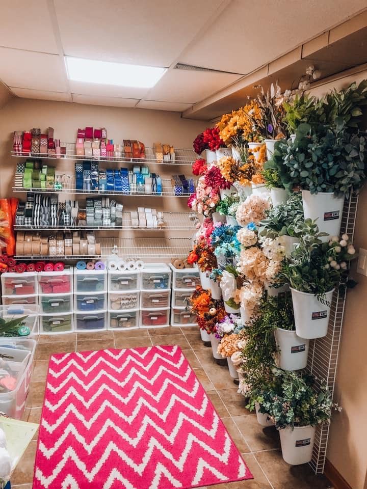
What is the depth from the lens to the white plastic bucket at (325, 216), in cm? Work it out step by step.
Edges: (329, 192), (329, 237)
True size parallel to the image plane ≈ 22.8 cm
Size in the image = 237 − 192 = 45 px
Focal length ≈ 380 px
Distance from the camera = focal length × true size / size in the image = 380 × 22.8 / 45 = 192.5 cm
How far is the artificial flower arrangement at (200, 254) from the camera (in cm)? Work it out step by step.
Edges: (202, 237), (202, 271)
True size parallel to the image plane ≈ 28.9 cm
Size in the image = 271 − 237 = 34 px
Distance from the camera = focal length × true size / size in the image = 380 × 28.9 / 34 = 323.0 cm
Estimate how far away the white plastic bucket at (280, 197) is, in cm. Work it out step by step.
Edges: (275, 187), (275, 207)
True size parallel to the image plane ≈ 11.3 cm
Size in the image = 207 − 187 = 20 px
Distance from the camera = focal length × true size / size in the image = 380 × 11.3 / 20 = 214.7 cm
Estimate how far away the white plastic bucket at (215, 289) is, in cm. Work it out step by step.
Edges: (212, 279), (216, 300)
True size parallel to the image plane ≈ 18.1 cm
Size in the image = √((216 − 212)² + (300 − 279)²) = 21 px
Distance from the camera = focal length × true size / size in the image = 380 × 18.1 / 21 = 327.5 cm
